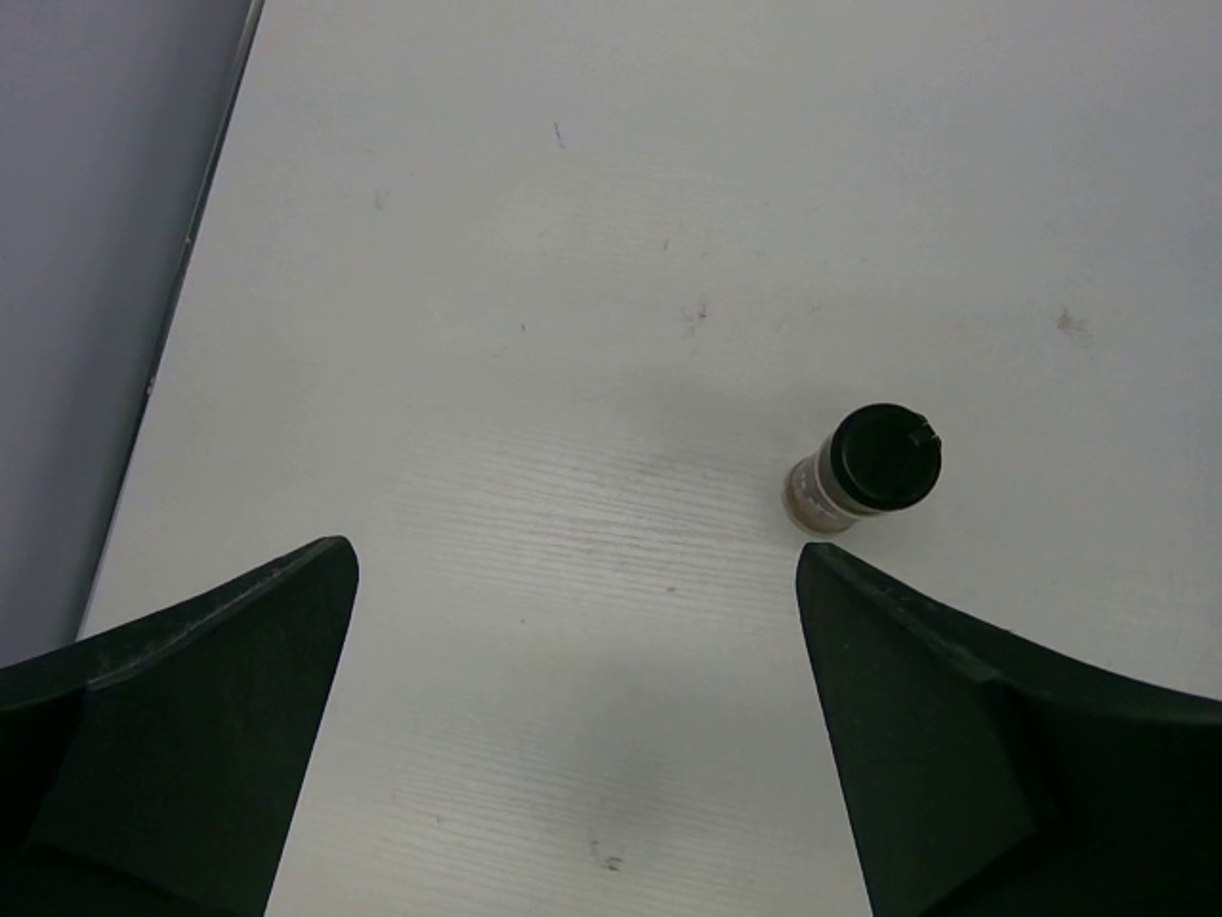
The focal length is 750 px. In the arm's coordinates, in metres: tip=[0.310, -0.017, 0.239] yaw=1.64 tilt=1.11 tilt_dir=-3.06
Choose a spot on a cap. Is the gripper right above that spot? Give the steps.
Cap: at (884, 447)
Spot straight below the gripper: (601, 610)
Error right in the picture ≈ 0.106 m
Error up in the picture ≈ 0.054 m
Picture right, in the arm's axes = (cos(yaw), sin(yaw)) = (cos(1.64), sin(1.64)) = (-0.069, 0.998)
Picture up, in the arm's axes = (-sin(yaw), cos(yaw)) = (-0.998, -0.069)
Move = error right × picture right + error up × picture up = 0.106 × (-0.069, 0.998) + 0.054 × (-0.998, -0.069) = (-0.061, 0.102) m
New position = tip + move = (0.310, -0.017) + (-0.061, 0.102) = (0.249, 0.085) m
Length of the move = √((-0.061)² + 0.102²) = 0.119 m
Lined up (within 0.02 m)? 0.119 ≥ 0.02, so no
